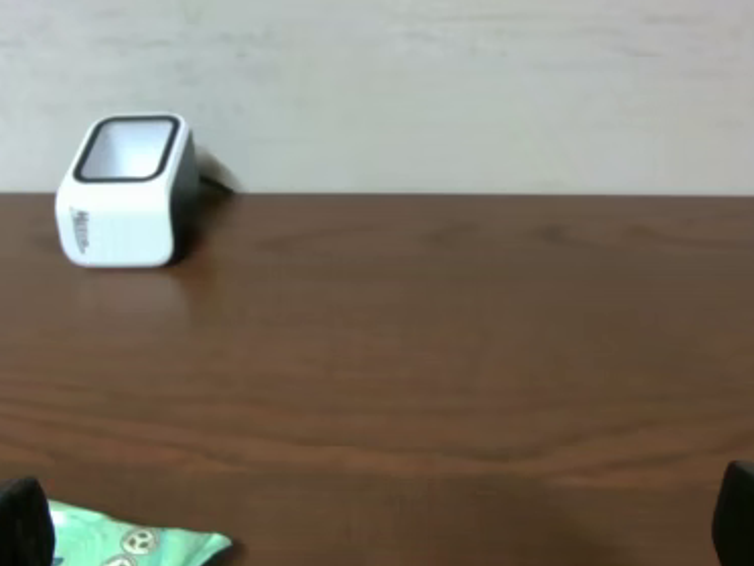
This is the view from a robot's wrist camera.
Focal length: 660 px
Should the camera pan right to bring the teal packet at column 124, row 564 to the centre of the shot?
No
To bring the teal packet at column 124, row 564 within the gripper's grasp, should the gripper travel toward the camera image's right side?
No
